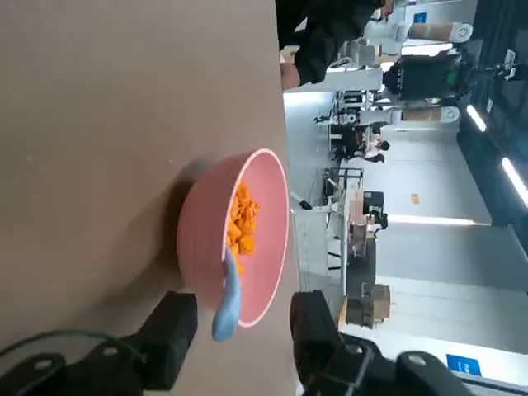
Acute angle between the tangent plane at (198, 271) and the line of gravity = 18°
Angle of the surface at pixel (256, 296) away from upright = 16°
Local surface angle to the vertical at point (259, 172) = 14°
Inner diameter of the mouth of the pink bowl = 12.8 centimeters
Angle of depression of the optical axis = 19°
